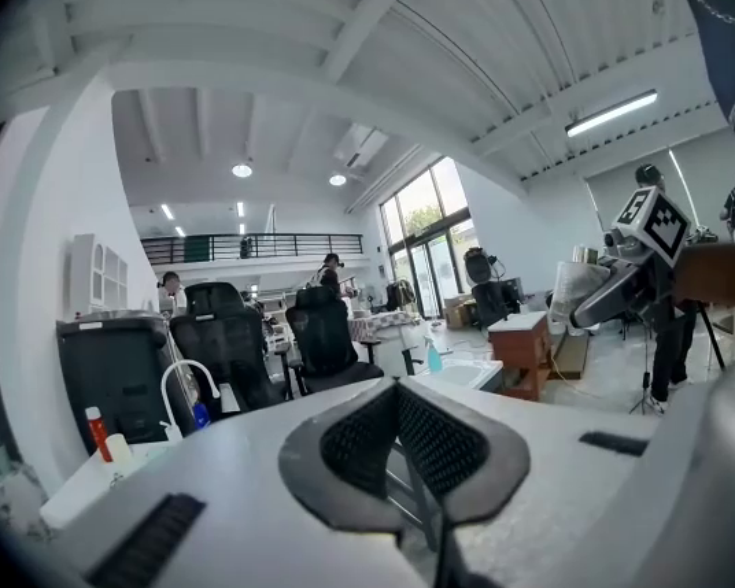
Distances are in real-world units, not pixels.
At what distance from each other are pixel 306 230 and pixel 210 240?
322.6cm

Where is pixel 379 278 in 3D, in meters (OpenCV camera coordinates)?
(0.416, -0.545, 7.468)

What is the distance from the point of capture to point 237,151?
16.833 ft

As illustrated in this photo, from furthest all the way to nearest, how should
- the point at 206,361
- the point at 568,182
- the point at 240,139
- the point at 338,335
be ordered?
the point at 240,139, the point at 568,182, the point at 338,335, the point at 206,361

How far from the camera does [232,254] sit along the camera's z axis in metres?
6.12

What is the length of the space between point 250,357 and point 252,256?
624.2 cm

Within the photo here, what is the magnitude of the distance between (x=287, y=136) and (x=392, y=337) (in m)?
6.25

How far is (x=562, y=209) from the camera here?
102.96 inches

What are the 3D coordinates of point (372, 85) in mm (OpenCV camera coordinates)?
(-10, -1631, 1181)

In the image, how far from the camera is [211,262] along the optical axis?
542.5cm

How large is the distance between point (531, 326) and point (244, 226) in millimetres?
8701

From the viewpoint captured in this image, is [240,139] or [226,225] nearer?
[240,139]

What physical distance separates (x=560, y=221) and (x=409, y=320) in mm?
3369

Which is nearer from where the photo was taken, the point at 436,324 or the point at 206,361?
the point at 206,361

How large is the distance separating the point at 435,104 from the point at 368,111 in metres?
0.75

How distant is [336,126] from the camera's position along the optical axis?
477.0cm

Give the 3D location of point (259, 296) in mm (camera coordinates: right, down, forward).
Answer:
(-3756, 132, 6944)

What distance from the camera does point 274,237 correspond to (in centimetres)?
690.6

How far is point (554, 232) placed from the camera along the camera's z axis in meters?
2.83

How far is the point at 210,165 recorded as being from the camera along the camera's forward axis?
17.331ft

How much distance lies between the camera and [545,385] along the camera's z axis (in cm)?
165.4

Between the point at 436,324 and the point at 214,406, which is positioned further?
the point at 436,324

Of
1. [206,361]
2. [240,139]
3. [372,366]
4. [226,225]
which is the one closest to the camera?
[206,361]
